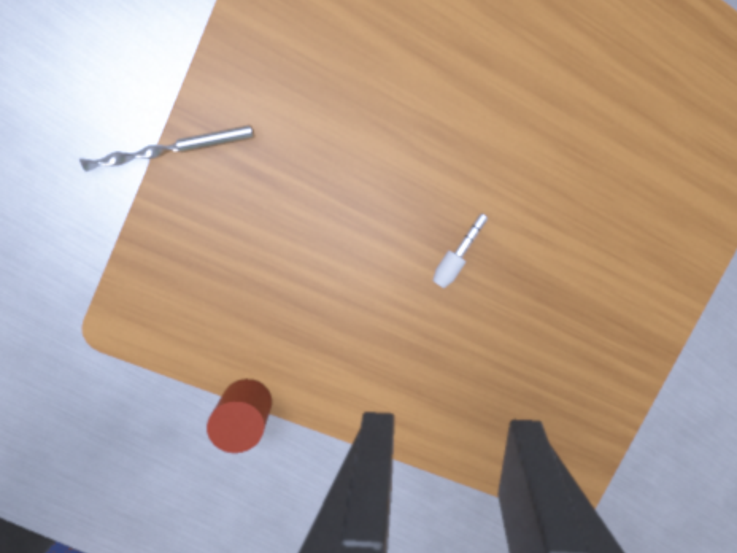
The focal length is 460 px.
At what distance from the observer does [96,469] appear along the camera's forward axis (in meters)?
0.284

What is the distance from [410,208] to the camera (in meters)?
0.278

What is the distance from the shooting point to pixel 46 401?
27.7 centimetres

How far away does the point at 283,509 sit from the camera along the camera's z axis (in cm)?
29.7

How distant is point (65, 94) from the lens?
0.844 ft

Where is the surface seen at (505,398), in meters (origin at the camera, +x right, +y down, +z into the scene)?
(0.095, 0.083, 0.299)

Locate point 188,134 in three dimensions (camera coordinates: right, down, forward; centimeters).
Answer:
(-9.7, -7.7, 26.4)

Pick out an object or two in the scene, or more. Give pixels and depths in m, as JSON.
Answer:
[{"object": "cylinder", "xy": [240, 417], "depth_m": 0.250}, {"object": "plug", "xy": [451, 259], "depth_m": 0.271}]

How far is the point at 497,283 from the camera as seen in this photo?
0.946ft

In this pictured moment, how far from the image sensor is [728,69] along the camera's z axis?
0.281 metres

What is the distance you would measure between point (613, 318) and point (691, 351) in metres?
0.069

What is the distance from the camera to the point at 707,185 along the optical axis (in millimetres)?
291

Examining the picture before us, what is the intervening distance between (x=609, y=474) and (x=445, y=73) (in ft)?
0.974

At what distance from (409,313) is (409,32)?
16.4 cm
